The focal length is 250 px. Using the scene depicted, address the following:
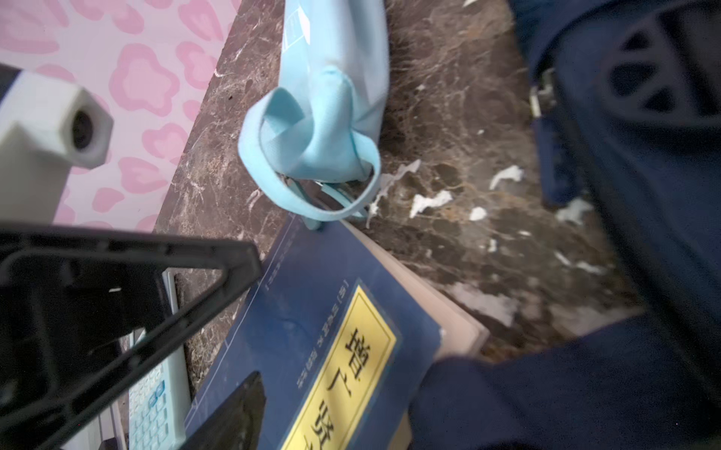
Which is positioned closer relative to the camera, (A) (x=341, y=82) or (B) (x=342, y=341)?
(A) (x=341, y=82)

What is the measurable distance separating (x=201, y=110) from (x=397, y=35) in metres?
0.319

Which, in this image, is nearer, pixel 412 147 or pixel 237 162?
pixel 412 147

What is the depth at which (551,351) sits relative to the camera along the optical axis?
0.278ft

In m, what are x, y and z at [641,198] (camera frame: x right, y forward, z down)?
(0.065, 0.058, -0.006)

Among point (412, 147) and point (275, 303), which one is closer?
point (412, 147)

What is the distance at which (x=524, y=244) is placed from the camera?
0.098 m

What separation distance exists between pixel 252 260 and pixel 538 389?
0.363ft

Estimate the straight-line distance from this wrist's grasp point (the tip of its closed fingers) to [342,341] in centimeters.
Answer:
2.2

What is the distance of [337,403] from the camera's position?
10.5 centimetres

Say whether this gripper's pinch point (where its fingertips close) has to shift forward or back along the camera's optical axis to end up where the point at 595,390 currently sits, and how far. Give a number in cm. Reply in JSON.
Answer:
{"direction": "back", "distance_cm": 1.8}

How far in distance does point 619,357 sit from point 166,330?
143mm

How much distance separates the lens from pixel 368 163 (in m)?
0.122

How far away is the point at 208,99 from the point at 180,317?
1.195ft

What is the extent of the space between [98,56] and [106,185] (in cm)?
16.5

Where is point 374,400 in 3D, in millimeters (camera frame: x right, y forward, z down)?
(6, 99, 64)

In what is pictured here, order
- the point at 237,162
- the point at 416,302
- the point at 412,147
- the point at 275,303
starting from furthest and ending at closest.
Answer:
the point at 237,162, the point at 275,303, the point at 412,147, the point at 416,302

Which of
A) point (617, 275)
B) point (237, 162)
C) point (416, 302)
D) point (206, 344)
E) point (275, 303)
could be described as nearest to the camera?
point (617, 275)

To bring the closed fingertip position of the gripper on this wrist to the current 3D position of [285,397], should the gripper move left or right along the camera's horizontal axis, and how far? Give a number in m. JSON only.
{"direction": "left", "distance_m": 0.035}

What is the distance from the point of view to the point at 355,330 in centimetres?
11.5

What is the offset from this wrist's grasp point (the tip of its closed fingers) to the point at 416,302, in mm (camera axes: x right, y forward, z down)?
(27, 19, -18)

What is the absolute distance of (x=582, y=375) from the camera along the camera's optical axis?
78 millimetres

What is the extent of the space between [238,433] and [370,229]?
97 mm

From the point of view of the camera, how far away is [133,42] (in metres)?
0.362

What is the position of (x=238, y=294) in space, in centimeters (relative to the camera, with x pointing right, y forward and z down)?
(-4.7, 9.8, 2.5)

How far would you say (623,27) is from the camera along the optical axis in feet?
0.218

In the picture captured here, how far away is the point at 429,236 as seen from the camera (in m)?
0.121
